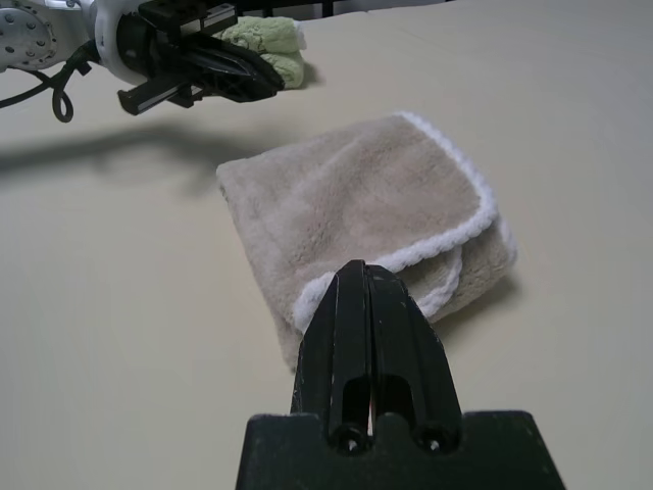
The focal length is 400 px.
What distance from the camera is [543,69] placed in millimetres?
509

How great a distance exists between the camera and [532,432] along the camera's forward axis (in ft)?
0.205

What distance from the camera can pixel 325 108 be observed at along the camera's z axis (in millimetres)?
414

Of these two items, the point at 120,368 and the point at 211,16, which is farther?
the point at 211,16

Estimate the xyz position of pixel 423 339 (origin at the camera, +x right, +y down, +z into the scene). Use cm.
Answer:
(2.3, 2.1, 9.0)

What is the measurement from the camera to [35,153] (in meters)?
0.345

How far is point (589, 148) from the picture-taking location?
0.354 m

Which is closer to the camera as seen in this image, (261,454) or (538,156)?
(261,454)

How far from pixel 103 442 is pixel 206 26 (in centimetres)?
27.0

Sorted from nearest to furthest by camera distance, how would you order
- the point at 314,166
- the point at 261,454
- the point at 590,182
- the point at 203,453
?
the point at 261,454 → the point at 203,453 → the point at 314,166 → the point at 590,182

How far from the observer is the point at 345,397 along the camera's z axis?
0.076 metres

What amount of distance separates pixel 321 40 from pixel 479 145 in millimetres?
360

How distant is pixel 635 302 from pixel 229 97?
28.6 cm

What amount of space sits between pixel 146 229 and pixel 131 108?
0.081 meters

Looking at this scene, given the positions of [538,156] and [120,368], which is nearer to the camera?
[120,368]

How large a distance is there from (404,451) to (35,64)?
0.372 m

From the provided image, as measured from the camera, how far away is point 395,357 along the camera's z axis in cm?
8.4

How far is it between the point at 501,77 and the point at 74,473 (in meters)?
0.544

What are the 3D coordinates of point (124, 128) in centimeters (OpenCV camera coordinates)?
(-19.0, -11.4, 38.2)

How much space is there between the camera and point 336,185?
0.684 feet

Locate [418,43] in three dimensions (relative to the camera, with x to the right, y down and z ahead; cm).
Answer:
(14.1, -30.1, 59.1)

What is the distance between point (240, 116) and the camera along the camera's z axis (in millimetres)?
398

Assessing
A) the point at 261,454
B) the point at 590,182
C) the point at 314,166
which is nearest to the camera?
the point at 261,454
